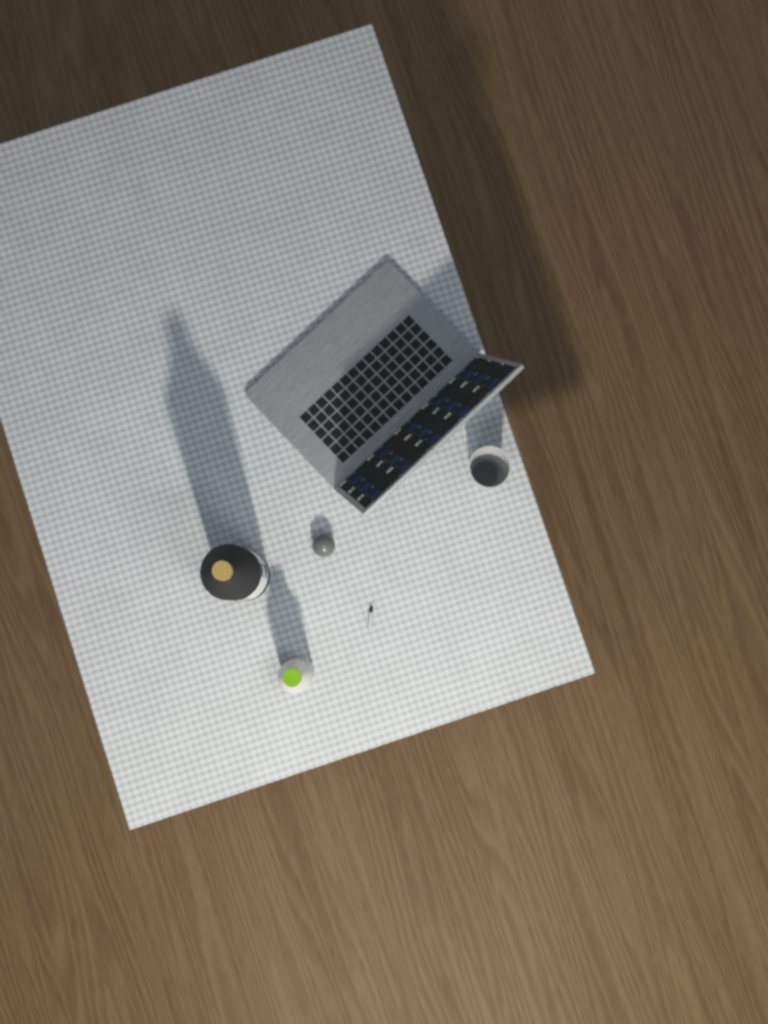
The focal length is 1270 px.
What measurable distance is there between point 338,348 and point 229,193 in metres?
0.343

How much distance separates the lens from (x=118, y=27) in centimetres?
297.8

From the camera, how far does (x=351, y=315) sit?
2231 millimetres

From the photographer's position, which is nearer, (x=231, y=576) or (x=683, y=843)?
(x=231, y=576)

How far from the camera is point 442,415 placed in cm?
210.1

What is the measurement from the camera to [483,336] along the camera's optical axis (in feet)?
9.587

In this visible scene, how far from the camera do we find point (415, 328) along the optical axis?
2.228 metres

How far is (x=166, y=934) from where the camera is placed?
2822 mm

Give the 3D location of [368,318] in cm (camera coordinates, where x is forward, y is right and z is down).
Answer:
(223.0, -2.7, -34.0)

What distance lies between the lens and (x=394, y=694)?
2.194 metres

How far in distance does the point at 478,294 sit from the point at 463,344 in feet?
2.417

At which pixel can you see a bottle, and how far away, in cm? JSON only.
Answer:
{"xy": [234, 573], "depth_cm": 192.5}

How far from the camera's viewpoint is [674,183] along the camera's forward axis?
2.948 meters

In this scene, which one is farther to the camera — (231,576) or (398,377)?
(398,377)

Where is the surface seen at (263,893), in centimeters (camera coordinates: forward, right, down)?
(282.9, -26.8, 84.9)

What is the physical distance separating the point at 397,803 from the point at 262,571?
3.200 ft

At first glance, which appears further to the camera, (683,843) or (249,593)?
(683,843)

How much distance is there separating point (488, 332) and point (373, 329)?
0.746 metres
